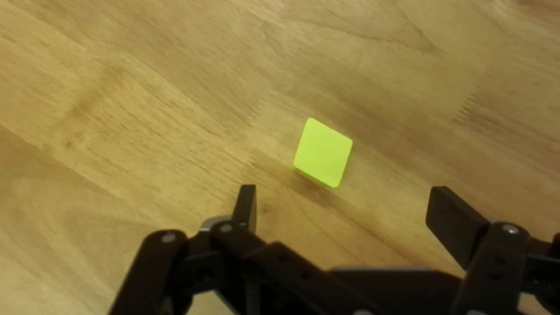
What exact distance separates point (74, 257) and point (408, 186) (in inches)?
9.00

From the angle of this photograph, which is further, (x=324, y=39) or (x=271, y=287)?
(x=324, y=39)

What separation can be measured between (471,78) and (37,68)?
0.29 meters

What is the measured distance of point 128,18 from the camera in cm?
22.0

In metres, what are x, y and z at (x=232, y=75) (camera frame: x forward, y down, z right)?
(0.215, -0.056, -0.033)

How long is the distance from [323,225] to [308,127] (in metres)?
0.07

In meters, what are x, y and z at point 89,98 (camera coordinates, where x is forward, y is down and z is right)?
(0.221, -0.042, -0.132)

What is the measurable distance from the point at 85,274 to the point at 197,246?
156mm

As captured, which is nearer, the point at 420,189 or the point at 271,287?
the point at 271,287

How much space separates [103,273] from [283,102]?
0.551ft

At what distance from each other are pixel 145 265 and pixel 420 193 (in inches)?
6.72

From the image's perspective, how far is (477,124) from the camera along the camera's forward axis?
204mm

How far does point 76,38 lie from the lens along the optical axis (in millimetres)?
222

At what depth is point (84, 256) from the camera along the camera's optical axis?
219 millimetres

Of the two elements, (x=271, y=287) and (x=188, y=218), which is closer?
(x=271, y=287)

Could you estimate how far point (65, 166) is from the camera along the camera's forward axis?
0.22 meters

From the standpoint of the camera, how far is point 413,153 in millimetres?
206

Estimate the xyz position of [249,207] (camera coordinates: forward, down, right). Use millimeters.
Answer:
(131, 20, -13)

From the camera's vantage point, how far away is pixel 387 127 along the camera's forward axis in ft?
0.68

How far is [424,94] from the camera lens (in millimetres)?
207

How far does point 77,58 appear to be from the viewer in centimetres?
22.2
